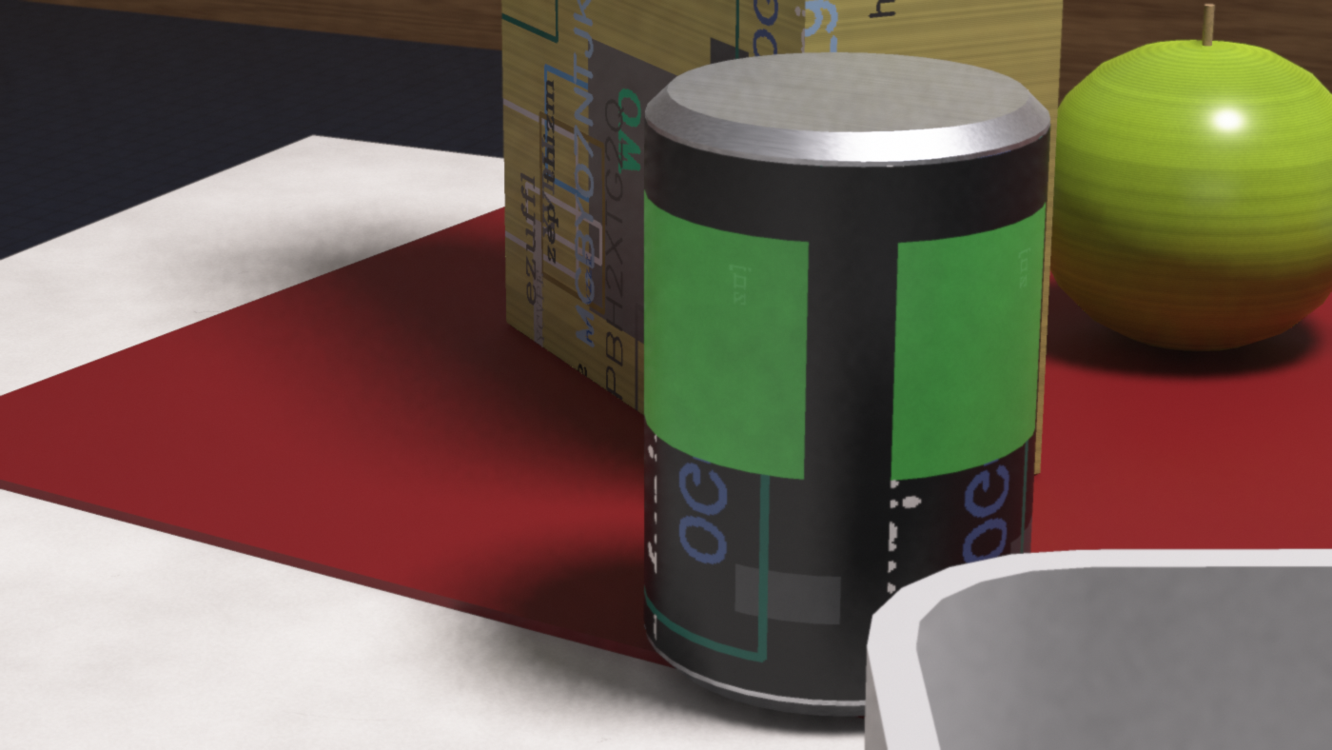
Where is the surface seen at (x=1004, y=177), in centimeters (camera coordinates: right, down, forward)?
(5.9, -3.5, 49.7)

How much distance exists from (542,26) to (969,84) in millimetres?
199

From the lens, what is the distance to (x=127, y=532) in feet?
2.017

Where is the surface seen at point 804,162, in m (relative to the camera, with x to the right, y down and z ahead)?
(0.024, -0.036, 0.487)

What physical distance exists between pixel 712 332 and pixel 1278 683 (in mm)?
116

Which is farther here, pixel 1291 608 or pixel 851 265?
pixel 851 265

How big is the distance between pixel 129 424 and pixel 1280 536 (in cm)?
26.8

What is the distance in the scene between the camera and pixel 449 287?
2.564 feet

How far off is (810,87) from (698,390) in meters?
0.060

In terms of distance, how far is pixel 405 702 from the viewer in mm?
533

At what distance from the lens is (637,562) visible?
59.3 centimetres

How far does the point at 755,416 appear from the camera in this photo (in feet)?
1.654

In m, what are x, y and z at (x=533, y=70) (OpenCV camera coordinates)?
(-0.033, -0.076, 0.710)

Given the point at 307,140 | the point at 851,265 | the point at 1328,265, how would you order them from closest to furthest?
the point at 851,265 → the point at 1328,265 → the point at 307,140

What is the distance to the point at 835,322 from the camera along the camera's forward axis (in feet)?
1.623

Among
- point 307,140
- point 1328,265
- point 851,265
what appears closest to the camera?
point 851,265

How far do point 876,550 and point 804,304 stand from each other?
0.048m

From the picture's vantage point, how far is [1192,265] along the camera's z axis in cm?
69.1

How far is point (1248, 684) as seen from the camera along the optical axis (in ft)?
1.518

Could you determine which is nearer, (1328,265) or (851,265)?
(851,265)

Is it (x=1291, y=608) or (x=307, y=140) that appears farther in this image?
(x=307, y=140)

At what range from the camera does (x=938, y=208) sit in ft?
1.610

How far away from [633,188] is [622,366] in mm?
46
